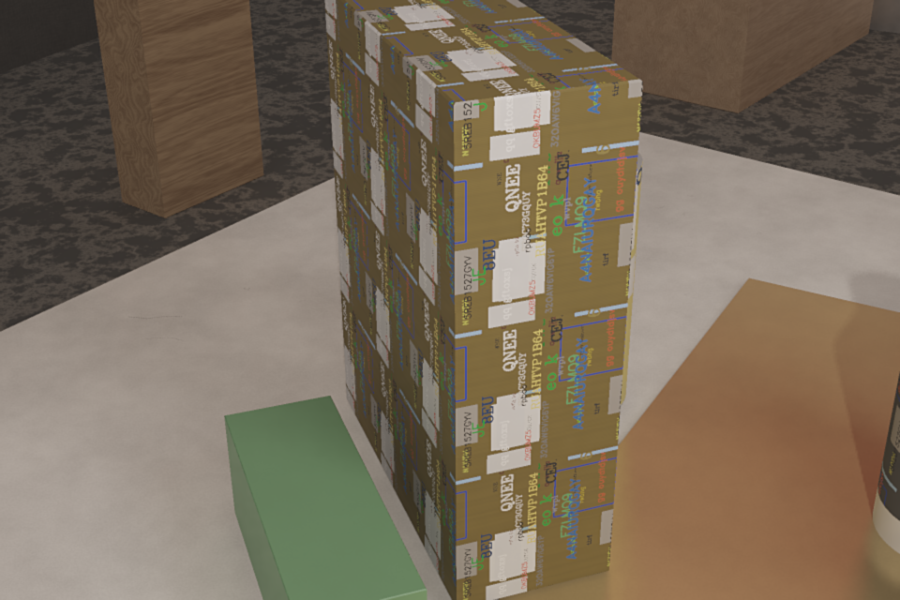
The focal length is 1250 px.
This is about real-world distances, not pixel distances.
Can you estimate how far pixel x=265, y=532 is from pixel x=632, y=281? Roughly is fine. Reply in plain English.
I'd say 22 centimeters.
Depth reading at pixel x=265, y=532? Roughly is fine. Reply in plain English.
It's about 46 centimeters away.
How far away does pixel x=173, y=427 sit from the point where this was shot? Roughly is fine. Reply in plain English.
Pixel x=173, y=427 sits about 61 centimeters away.
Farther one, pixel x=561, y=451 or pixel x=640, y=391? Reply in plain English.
That would be pixel x=640, y=391.
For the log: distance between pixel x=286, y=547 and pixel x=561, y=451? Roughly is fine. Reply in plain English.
11 centimeters or so.
